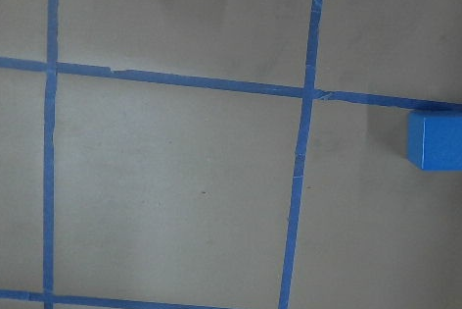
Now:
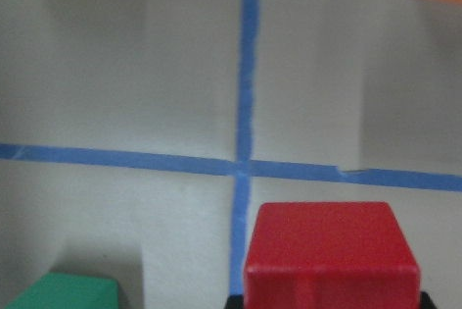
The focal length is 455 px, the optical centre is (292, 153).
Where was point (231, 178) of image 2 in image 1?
[44, 73]
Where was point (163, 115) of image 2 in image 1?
[2, 32]
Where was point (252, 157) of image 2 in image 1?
[57, 60]
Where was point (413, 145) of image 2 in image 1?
[152, 55]
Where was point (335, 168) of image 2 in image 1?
[107, 68]
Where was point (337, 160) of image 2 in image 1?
[108, 63]
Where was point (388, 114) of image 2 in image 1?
[136, 36]
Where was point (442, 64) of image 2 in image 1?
[165, 8]
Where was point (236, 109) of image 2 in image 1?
[47, 30]
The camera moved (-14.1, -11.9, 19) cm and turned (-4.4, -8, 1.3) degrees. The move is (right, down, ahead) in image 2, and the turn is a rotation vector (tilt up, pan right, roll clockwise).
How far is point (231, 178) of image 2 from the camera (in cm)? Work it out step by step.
Match in image 1: (44, 73)
Lens distortion: small
Without the rotation = (44, 73) rotated by (4.4, 8, -1.3) degrees = (116, 47)
Parallax in y = 47 − 178 = -131 px
Pixels from centre = 47 − 153 = -106 px
Depth = (focal length × move down − pixels from centre × move ahead) / parallax = (455 × (-11.9) − (-106) × 19) / (-131) = (-5414.5 − (-2014)) / (-131) = -3400.5 / (-131) = 26.0 cm
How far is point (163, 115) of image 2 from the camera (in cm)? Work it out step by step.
Match in image 1: (2, 32)
Lens distortion: small
Without the rotation = (2, 32) rotated by (4.4, 8, -1.3) degrees = (77, 10)
Parallax in y = 10 − 115 = -105 px
Pixels from centre = 10 − 153 = -143 px
Depth = (focal length × move down − pixels from centre × move ahead) / parallax = (455 × (-11.9) − (-143) × 19) / (-105) = (-5414.5 − (-2717)) / (-105) = -2697.5 / (-105) = 25.7 cm
